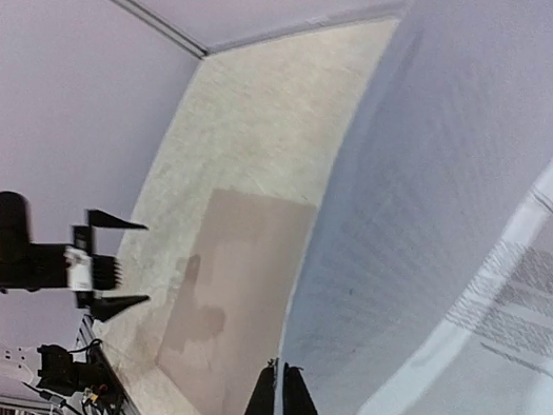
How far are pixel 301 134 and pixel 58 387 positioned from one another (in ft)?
2.025

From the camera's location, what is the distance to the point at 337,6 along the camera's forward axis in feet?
1.641

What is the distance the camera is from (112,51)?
2.368 ft

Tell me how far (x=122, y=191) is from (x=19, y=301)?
0.378 metres

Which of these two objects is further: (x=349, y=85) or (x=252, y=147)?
(x=252, y=147)

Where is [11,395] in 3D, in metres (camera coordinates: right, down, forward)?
(-0.678, 0.488, 0.660)

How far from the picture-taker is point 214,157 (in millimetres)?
605

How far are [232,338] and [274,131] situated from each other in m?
0.294

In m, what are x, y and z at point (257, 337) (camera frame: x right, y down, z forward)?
(-0.022, 0.155, 0.410)

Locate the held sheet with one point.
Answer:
(432,210)

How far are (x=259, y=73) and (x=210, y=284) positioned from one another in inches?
14.41

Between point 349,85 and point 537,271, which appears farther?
point 349,85

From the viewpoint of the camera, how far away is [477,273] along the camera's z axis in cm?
26.5

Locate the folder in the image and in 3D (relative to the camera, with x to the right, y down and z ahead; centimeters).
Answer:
(237,294), at (-5.0, 11.3, 45.6)

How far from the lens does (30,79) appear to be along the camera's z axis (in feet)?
2.004

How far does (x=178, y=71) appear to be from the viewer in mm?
848

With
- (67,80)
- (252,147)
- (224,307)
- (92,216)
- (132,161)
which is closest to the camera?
(92,216)

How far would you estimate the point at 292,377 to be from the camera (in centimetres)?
8.5

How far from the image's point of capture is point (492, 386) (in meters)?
0.227
